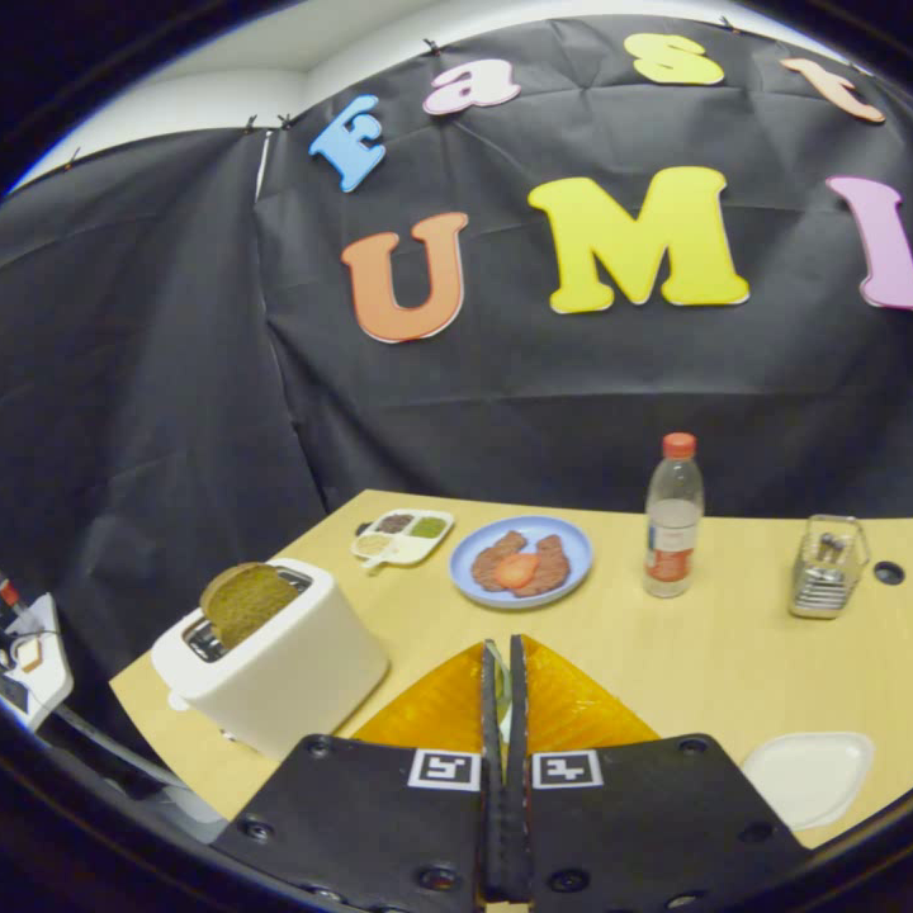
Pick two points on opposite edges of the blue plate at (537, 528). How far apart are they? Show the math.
Physical size ≈ 20.8 cm
Edge pixels: (453, 580), (590, 545)
Size in the image = √((590 - 453)² + (580 - 545)²) = 141 px
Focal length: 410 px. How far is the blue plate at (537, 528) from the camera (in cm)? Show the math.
Distance = focal length × physical size / size in the image = 410 × 20.8 / 141 = 60.5 cm
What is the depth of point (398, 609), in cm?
52.7
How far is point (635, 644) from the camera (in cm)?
40.7
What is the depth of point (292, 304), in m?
0.860
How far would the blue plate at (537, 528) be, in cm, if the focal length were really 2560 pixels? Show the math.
Distance = focal length × physical size / size in the image = 2560 × 20.8 / 141 = 377.6 cm
